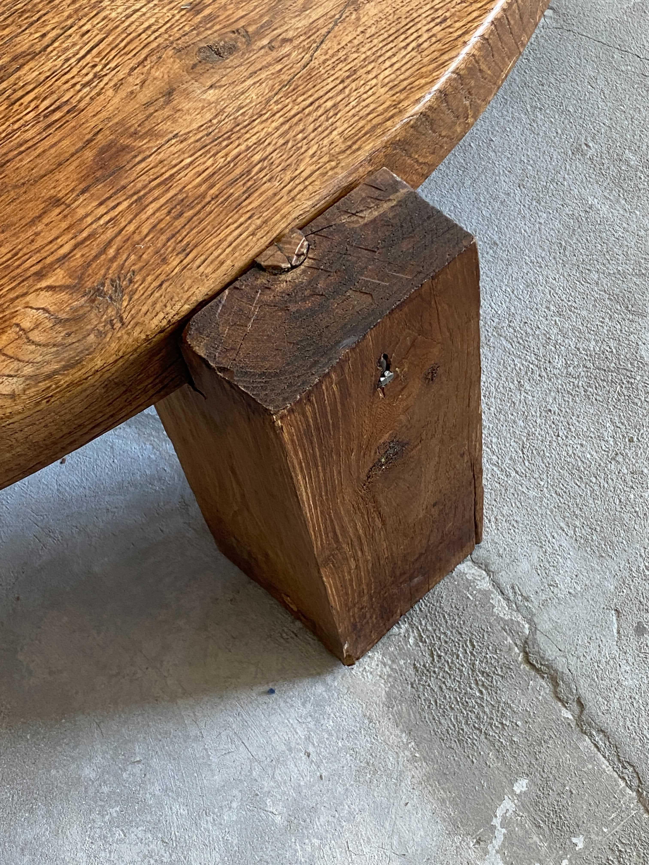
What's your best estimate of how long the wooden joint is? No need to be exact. 37 centimeters
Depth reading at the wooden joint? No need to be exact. 98 centimeters
